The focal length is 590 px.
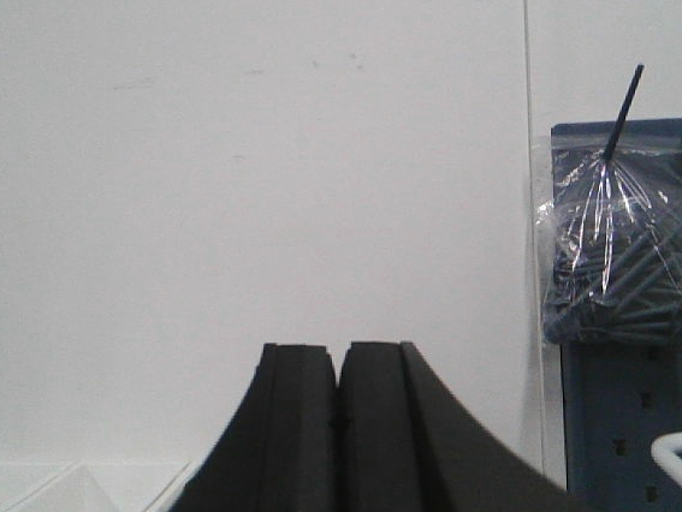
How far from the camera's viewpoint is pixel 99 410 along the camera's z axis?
0.835m

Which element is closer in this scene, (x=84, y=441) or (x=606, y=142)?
(x=606, y=142)

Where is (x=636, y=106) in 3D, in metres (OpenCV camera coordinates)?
(0.379, -0.193, 0.764)

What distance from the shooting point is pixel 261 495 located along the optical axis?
0.073 meters

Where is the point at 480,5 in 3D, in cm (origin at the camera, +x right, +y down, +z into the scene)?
(18.7, -33.7, 79.0)

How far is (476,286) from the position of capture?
793mm

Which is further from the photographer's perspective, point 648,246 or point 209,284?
point 209,284

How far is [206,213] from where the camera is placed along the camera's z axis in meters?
0.821

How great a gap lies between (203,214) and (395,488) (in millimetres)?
774

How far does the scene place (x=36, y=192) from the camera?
839 mm

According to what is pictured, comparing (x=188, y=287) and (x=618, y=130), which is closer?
(x=618, y=130)

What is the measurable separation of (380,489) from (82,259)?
842 millimetres

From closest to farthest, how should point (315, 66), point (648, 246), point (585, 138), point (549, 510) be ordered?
1. point (549, 510)
2. point (648, 246)
3. point (585, 138)
4. point (315, 66)

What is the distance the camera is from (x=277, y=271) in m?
0.814

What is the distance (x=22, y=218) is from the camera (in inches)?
33.13

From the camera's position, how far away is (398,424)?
0.090 metres

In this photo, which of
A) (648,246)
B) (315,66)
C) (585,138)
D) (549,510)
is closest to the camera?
(549,510)

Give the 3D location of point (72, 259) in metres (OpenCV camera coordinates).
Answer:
(-0.376, 0.004, 0.836)

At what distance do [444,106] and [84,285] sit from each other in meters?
0.554

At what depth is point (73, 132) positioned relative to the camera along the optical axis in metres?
0.834

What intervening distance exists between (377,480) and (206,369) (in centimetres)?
77.8

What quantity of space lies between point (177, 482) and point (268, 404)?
75.5 centimetres

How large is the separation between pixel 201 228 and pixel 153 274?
0.303 ft
